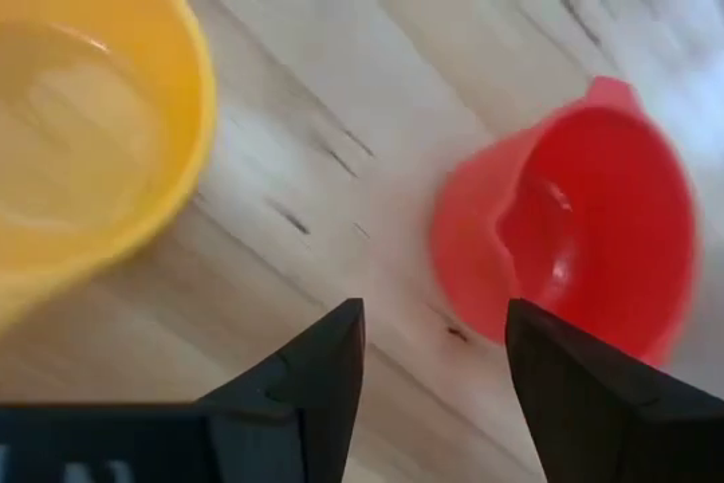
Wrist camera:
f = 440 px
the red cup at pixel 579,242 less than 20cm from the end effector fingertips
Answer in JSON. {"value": true}
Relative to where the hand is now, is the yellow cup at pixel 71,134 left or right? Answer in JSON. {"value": "left"}
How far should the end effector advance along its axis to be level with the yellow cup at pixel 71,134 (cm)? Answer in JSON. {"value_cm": 2.6}
